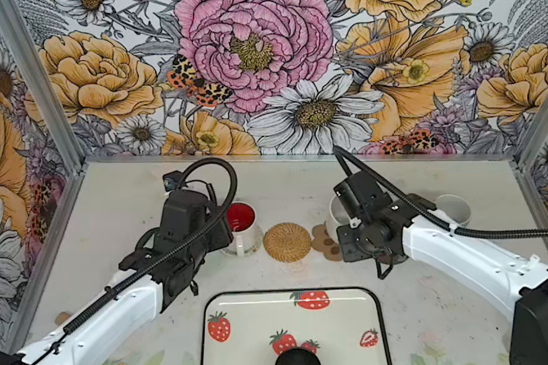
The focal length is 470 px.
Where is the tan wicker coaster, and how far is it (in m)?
(288, 243), 1.070 m
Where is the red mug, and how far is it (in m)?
(245, 229), 0.992 m
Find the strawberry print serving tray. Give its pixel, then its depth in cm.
(244, 331), 93.1 cm
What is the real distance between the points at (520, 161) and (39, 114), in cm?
123.6
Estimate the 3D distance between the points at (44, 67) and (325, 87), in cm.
64.6
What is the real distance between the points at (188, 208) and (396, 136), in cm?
74.7
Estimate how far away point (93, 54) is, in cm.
105.6
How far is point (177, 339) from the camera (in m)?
0.924
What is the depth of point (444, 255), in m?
0.598
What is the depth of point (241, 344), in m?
0.917
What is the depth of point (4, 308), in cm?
96.5
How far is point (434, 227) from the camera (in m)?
0.610
